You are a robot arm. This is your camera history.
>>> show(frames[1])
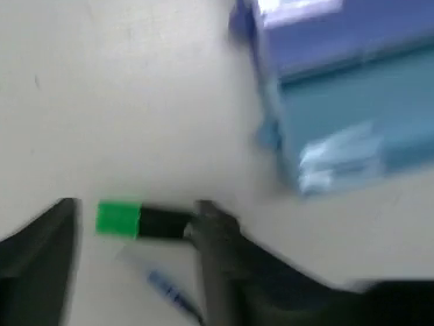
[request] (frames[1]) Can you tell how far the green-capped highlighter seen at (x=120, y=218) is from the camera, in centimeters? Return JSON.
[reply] {"result_cm": 33.1}
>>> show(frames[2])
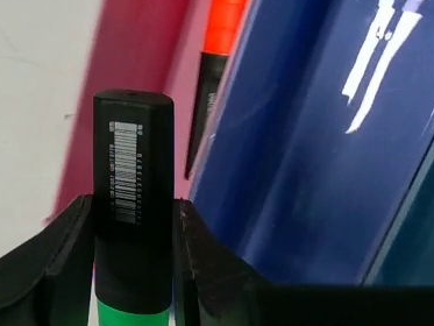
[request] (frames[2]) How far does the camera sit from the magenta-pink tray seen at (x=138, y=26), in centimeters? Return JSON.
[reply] {"result_cm": 22.8}
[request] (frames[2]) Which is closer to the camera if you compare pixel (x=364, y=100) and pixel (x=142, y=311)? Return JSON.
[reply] {"result": "pixel (x=142, y=311)"}
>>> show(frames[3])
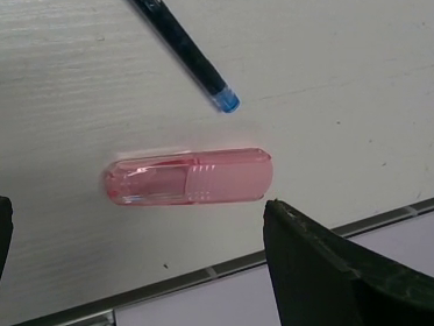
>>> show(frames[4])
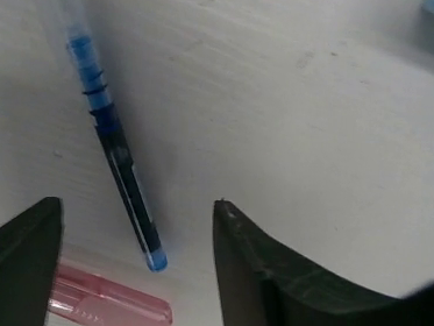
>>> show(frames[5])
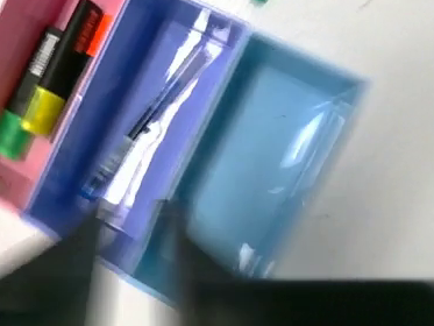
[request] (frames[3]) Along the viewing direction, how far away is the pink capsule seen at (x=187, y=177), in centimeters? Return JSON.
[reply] {"result_cm": 21.6}
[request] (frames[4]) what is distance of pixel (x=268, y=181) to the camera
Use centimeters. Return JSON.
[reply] {"result_cm": 19.8}
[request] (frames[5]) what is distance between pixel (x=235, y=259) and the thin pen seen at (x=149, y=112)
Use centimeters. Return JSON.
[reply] {"result_cm": 12.5}
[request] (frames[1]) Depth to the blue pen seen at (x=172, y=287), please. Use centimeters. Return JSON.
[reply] {"result_cm": 35.4}
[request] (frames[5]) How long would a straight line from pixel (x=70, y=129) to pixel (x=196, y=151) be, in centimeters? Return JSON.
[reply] {"result_cm": 9.8}
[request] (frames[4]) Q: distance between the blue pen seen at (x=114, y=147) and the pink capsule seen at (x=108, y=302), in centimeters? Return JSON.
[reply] {"result_cm": 8.5}
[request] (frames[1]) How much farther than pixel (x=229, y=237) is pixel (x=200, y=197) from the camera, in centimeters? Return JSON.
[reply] {"result_cm": 23.6}
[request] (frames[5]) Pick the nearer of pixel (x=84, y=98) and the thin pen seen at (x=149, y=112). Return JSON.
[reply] {"result": "pixel (x=84, y=98)"}
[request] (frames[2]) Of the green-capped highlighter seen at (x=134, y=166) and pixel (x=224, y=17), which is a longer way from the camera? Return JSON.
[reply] {"result": "pixel (x=224, y=17)"}
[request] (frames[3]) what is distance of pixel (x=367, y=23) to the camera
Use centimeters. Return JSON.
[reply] {"result_cm": 24.5}
